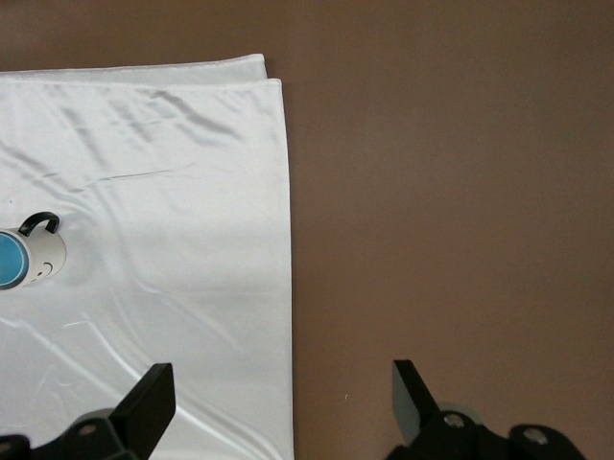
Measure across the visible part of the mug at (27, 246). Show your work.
Real span ≈ 9.1 cm
Endpoints: (22, 223), (35, 281)
Apparent span = √((35 − 22)² + (281 − 223)²) = 59 px
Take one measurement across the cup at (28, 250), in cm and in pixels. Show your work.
Real span ≈ 9.1 cm
Endpoints: (22, 223), (36, 281)
Apparent span = √((36 − 22)² + (281 − 223)²) = 60 px
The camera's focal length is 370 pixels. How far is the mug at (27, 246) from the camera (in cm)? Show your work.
Depth = focal length × real span / apparent span = 370 × 9.1 / 59 = 57.1 cm
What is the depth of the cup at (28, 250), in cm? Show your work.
Depth = focal length × real span / apparent span = 370 × 9.1 / 60 = 56.1 cm
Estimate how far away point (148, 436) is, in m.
0.125
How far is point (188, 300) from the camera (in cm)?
62.2
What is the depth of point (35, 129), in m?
0.593
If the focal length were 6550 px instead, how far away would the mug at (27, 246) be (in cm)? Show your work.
Depth = focal length × real span / apparent span = 6550 × 9.1 / 59 = 1010.3 cm
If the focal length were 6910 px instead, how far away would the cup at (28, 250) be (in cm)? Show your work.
Depth = focal length × real span / apparent span = 6910 × 9.1 / 60 = 1048.0 cm
